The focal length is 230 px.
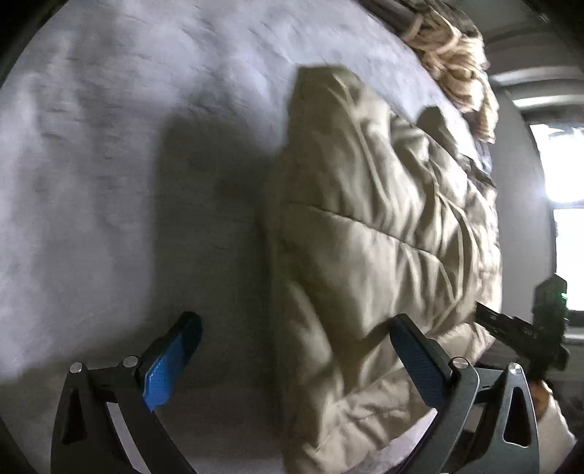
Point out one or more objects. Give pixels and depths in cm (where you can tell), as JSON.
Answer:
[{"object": "tan fringed cloth", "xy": [456, 66]}, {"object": "grey sheet", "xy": [128, 164], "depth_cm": 7.8}, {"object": "bright window", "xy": [562, 190]}]

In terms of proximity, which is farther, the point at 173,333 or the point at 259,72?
the point at 259,72

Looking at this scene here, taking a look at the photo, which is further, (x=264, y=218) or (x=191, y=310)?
(x=264, y=218)

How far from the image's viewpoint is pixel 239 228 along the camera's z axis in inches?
4.39

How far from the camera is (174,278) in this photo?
92 millimetres

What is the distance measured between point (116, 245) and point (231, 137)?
0.263ft

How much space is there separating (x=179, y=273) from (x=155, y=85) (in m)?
0.103

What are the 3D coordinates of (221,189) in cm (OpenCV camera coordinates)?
(-3.6, -3.0, 10.6)

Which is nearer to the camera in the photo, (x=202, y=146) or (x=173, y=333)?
(x=173, y=333)

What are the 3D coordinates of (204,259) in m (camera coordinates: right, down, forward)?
(-0.042, 0.005, 0.101)

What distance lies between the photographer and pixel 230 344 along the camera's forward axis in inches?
4.14

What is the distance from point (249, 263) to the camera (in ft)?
0.376

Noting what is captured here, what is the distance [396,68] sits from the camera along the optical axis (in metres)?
0.243

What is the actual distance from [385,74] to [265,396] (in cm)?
37.1

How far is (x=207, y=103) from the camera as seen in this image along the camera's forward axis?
0.099 meters

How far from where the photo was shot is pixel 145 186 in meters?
0.084

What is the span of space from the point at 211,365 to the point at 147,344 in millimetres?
34

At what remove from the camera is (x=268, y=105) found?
0.122 metres
